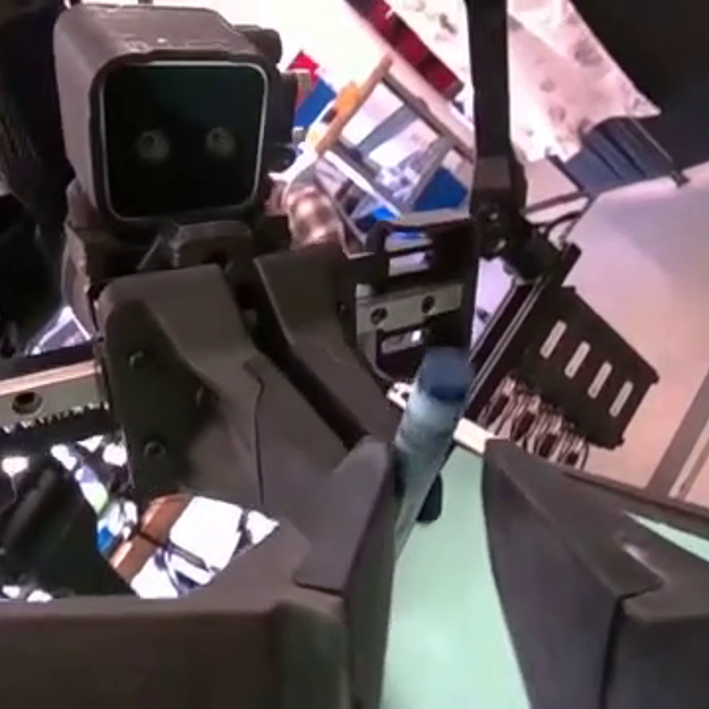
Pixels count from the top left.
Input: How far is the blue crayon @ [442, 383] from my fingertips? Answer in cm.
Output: about 1.9 centimetres
